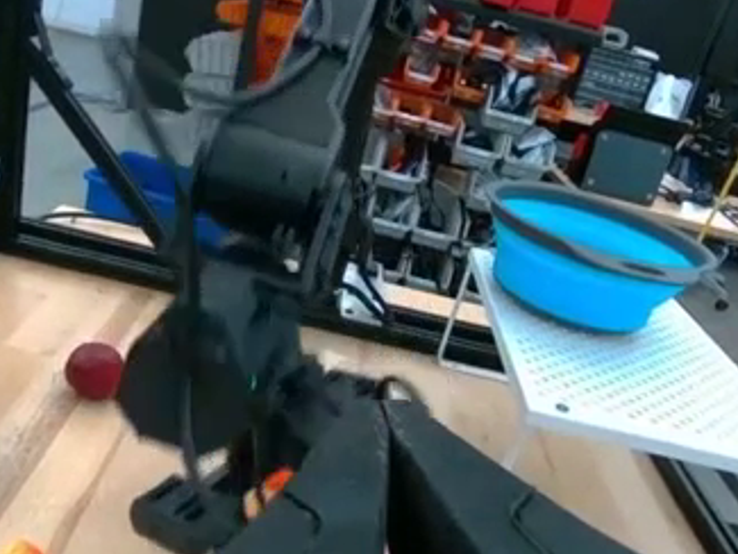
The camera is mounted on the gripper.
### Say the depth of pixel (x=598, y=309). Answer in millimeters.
Approximately 610 mm.

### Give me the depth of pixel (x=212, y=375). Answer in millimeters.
Approximately 316 mm.

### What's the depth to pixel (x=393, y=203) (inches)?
Approximately 93.6 in.

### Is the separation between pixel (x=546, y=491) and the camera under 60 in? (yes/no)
Yes.

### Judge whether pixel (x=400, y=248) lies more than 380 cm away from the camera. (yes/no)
No.

